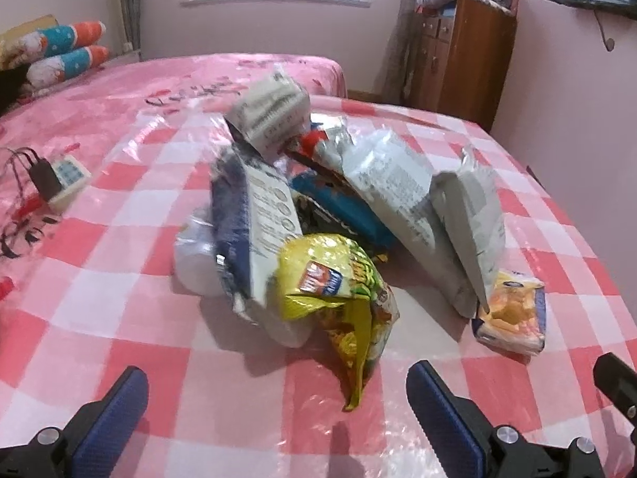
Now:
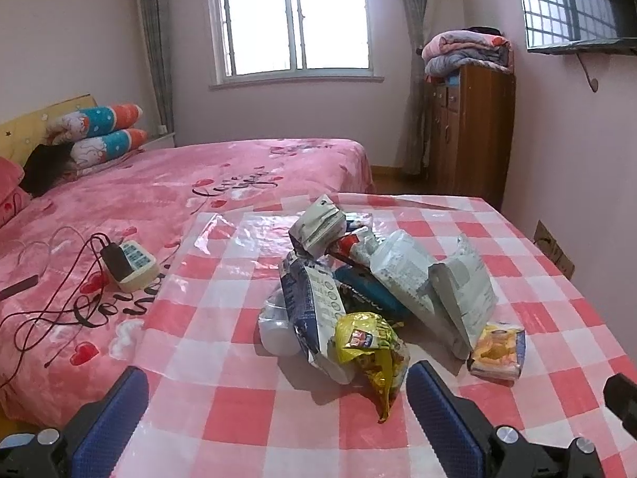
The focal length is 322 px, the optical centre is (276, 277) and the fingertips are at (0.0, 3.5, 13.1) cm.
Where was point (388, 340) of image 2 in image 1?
[369, 285]
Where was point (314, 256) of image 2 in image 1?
[261, 154]
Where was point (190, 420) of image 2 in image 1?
[75, 388]
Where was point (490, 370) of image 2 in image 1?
[506, 339]
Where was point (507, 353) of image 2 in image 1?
[527, 316]
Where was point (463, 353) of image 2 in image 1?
[468, 309]
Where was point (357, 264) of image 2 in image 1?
[324, 169]
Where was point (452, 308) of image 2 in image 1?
[463, 243]
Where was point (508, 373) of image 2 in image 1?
[528, 346]
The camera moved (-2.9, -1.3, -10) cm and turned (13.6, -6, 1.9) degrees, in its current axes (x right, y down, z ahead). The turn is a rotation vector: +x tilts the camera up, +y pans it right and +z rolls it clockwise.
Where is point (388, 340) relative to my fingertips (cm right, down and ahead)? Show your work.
In image 1: (369, 285)
Lens distortion: too large to triangulate
Depth by eye: about 23.0 cm
Right of the camera: about 8.5 cm
Down from the camera: about 4.8 cm
From the fingertips = (right, down, depth) - fingertips = (8.5, 4.8, 23.0) - (0.0, 3.5, 13.1) = (8.5, 1.3, 9.9) cm
Is that point where the fingertips would close? no
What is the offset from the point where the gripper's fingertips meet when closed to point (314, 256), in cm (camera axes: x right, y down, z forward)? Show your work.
In image 1: (261, 154)
Lens distortion: small
With the camera's turn undone = (261, 154) rotated by (-13.6, 6, -1.9) degrees = (292, 236)
Parallax in x = 292 - 314 = -22 px
Pixels from centre = 292 - 276 = 16 px
Depth = (focal length * move right - pixels from centre * move ahead) / parallax = (322 * (-2.9) - 16 * (-10)) / (-22) = (-933.8 - (-160)) / (-22) = -773.8 / (-22) = 35.2 cm
Right of the camera = (x - centre x) * depth / focal length = (314 - 276) * 35.2 / 322 = 4.2 cm
Down from the camera = (y - centre y) * depth / focal length = (256 - 277) * 35.2 / 322 = -2.3 cm
From the fingertips = (right, down, depth) - fingertips = (4.2, -2.3, 35.2) - (0.0, 3.5, 13.1) = (4.2, -5.8, 22.1) cm
Is that point where the fingertips would close? no
